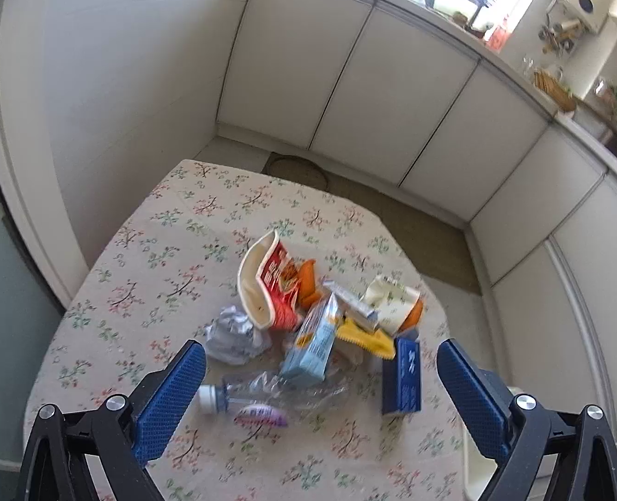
Tell me the distance from the viewpoint to the floral cloth at pixel (211, 462). Give it in centimetres. Round it. 24 cm
Tell me the distance from the viewpoint to the crumpled white paper cup at pixel (390, 303). Give it in centimetres. Round it. 44 cm
Tell me the distance from the viewpoint to the white base cabinets at pixel (369, 97). Give it in centimetres. Round it. 89 cm
Tell me the distance from the viewpoint to the surface at (411, 218). Give it in centimetres. Round it. 117 cm
Tell me the distance from the viewpoint to the surface at (423, 395). Give it in centimetres. Round it. 38 cm
